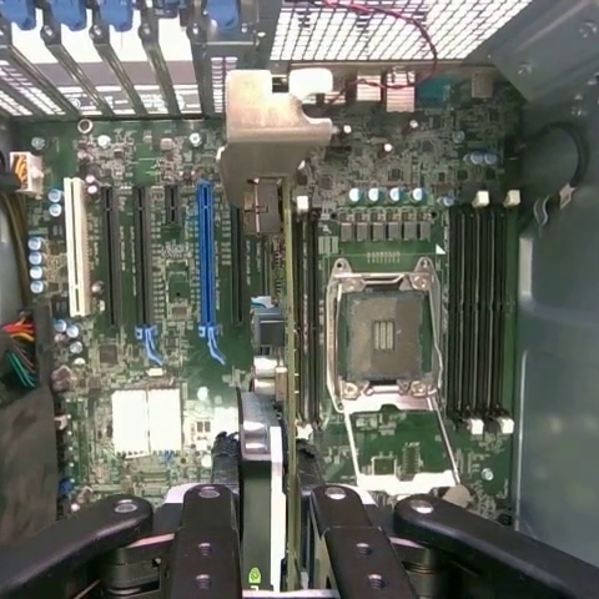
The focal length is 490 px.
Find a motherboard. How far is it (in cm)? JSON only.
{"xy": [167, 298], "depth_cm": 32.1}
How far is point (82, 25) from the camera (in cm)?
19.8
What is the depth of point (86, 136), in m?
0.311
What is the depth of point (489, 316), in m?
0.326
